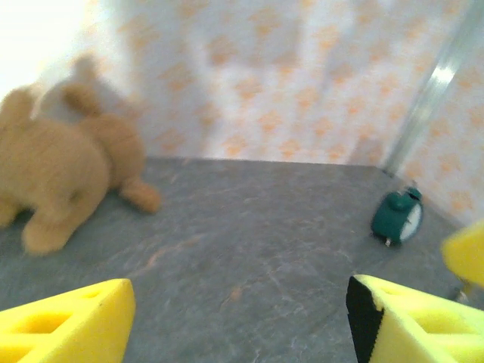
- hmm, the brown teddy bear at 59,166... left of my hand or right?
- Left
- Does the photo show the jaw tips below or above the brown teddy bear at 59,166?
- Below
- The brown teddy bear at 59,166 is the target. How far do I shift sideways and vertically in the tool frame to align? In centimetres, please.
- Left 19.4 cm, down 4.9 cm
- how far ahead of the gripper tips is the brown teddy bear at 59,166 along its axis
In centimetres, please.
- 21.6 cm
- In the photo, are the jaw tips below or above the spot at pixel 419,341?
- Above
